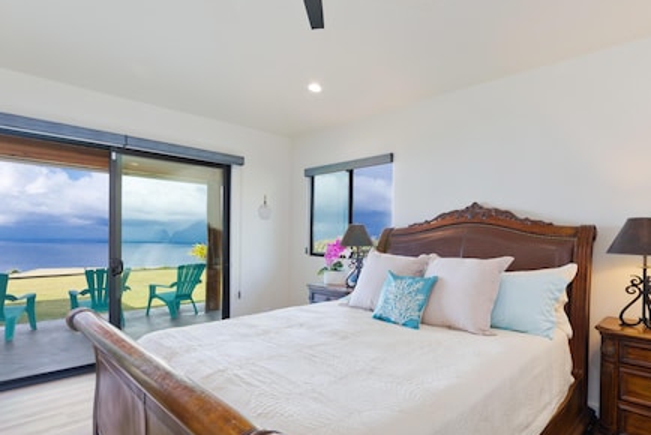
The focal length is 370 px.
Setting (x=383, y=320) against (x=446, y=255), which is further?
(x=446, y=255)

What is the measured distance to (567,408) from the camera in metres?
1.97

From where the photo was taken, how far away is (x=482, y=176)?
121 inches

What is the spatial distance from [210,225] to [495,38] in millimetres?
3603

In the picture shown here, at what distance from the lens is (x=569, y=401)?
1.98 m

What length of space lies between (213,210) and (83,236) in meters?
1.30

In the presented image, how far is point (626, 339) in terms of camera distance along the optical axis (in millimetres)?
1897

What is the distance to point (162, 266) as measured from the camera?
4346mm

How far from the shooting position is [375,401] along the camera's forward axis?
1.17 m

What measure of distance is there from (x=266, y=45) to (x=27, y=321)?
3.37 metres

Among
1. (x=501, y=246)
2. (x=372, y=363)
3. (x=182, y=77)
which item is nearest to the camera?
(x=372, y=363)

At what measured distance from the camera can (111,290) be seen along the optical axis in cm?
396

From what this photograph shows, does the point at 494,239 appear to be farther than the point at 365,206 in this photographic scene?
No

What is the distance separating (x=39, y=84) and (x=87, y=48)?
0.93 meters

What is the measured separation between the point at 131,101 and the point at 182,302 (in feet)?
7.18

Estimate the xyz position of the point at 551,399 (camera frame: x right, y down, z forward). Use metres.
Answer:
(1.19, 0.96, 1.75)

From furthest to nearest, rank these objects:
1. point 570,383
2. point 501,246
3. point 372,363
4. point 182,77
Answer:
1. point 182,77
2. point 501,246
3. point 570,383
4. point 372,363

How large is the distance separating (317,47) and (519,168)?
1.80 meters

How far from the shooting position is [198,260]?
4.58 m

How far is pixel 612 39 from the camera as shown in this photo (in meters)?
2.34

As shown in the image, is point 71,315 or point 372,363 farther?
point 71,315

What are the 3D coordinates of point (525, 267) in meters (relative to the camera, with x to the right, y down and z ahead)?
(1.46, 0.37, 2.51)

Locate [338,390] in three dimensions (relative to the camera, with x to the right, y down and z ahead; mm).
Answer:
(51, 610, 1265)
